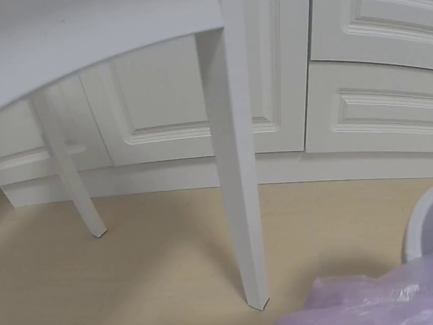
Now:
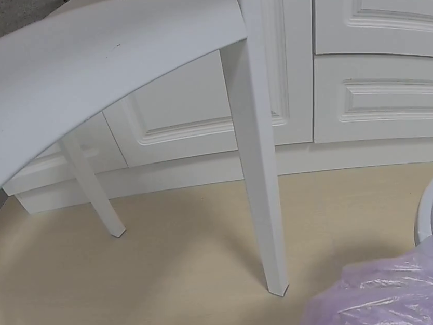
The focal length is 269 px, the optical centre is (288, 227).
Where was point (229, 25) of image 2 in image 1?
[202, 12]
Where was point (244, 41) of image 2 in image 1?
[220, 32]
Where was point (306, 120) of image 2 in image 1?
[298, 127]
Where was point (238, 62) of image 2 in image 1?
[213, 55]
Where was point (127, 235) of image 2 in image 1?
[107, 236]
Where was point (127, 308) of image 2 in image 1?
[101, 312]
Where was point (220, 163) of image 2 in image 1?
[208, 168]
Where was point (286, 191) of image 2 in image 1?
[274, 201]
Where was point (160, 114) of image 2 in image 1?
[148, 114]
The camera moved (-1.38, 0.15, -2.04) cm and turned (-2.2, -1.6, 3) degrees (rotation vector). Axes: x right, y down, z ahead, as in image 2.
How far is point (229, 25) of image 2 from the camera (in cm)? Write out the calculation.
In image 1: (202, 12)
Lens distortion: too large to triangulate
Depth: about 13.6 cm
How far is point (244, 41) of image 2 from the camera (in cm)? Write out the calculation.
In image 1: (220, 32)
Lens distortion: too large to triangulate
Depth: about 15.7 cm
